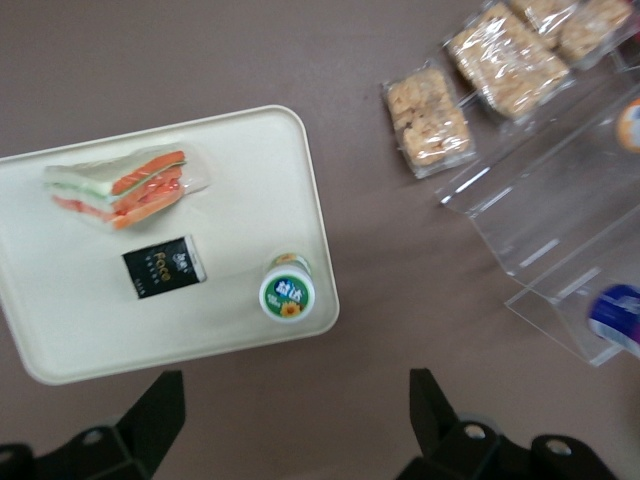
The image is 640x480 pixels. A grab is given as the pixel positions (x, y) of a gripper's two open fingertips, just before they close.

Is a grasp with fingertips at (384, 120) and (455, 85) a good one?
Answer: Yes

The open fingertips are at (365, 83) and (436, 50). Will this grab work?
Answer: No

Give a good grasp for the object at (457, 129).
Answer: [[386, 134], [467, 112]]

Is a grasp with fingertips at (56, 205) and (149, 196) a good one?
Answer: No

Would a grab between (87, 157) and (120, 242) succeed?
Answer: Yes

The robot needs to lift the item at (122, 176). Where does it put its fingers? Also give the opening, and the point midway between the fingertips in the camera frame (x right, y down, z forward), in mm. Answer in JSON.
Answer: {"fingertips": [[94, 151], [110, 245]], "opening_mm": 90, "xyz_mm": [-212, -40, 365]}

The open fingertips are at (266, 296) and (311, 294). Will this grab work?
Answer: No

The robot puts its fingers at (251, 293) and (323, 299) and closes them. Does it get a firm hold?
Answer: Yes

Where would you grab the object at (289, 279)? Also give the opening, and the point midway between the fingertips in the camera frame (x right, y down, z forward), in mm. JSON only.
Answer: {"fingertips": [[252, 280], [324, 293]], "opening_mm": 75, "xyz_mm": [-37, 48, 400]}

